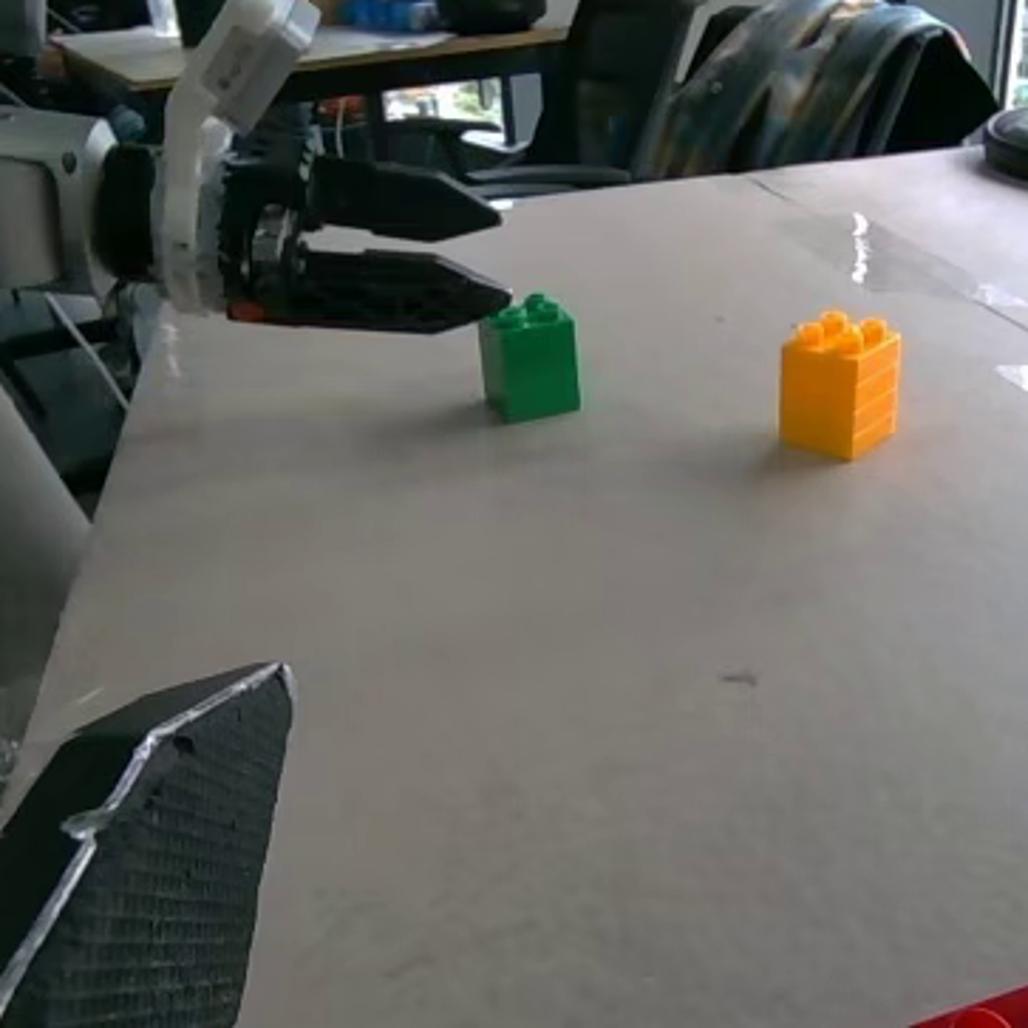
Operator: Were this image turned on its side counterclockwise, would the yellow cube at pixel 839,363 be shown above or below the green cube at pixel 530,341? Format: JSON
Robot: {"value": "above"}
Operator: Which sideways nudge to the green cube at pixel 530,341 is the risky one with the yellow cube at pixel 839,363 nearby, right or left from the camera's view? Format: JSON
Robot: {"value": "right"}
